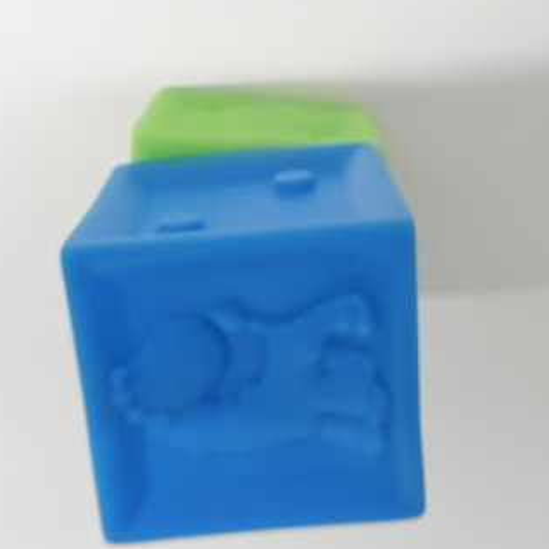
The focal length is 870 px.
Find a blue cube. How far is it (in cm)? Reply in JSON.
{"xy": [242, 285], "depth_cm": 13.7}
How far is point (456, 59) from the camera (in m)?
0.23
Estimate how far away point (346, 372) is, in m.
0.14
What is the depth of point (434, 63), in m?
0.23
